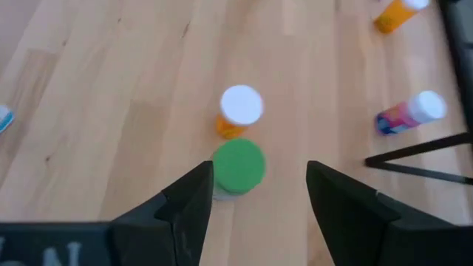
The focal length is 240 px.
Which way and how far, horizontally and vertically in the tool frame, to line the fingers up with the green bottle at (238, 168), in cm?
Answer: left: 0.8 centimetres / down: 3.9 centimetres
